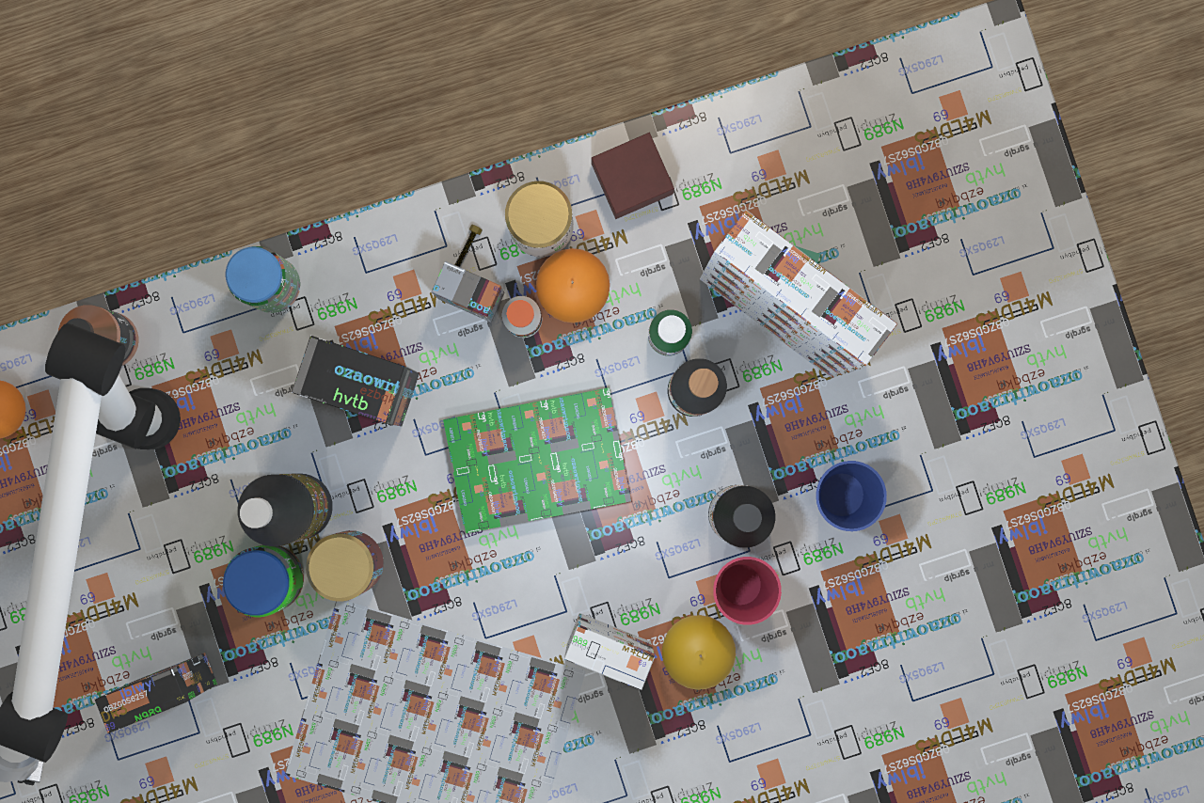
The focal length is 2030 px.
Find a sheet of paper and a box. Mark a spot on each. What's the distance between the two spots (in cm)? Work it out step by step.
Sheet of paper: at (431, 715), depth ≈ 232.1 cm
Box: at (632, 175), depth ≈ 228.7 cm
Gap across the image ≈ 65.5 cm
Depth gap = 232.1 - 228.7 = 3.4 cm
Distance = sqrt(gap across the image^2 + depth gap^2) = sqrt(65.5^2 + 3.4^2) = 65.6 cm
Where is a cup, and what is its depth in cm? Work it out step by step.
Position in the image: (851, 495)
Opposite edges: (851, 461), (851, 530)
Apparent size = 530 - 461 = 69 px
Real size ≈ 7.8 cm
Depth = focal length * real size / apparent size = 2030 * 7.8 / 69 = 229.5 cm
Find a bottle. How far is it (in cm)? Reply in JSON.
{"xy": [522, 317], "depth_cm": 224.5}
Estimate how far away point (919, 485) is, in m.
2.329
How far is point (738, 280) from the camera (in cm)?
210.4
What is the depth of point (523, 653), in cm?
232.3
